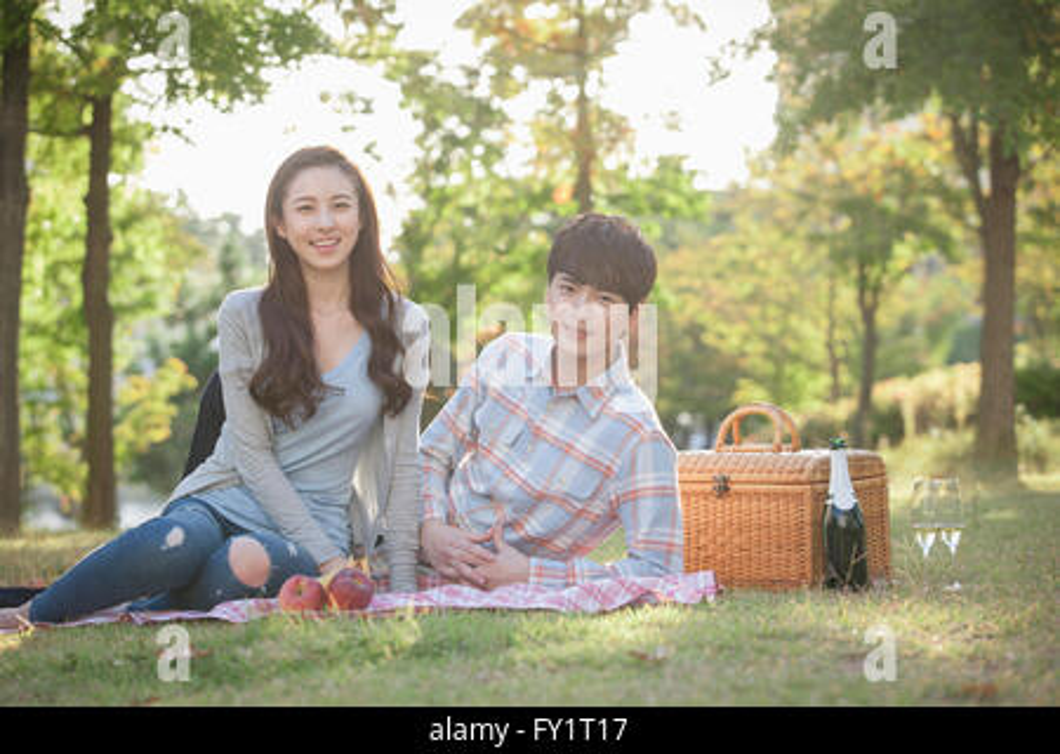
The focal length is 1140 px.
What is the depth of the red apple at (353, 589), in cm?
381.8
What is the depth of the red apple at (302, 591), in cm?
379.8
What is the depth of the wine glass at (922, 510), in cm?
489.8
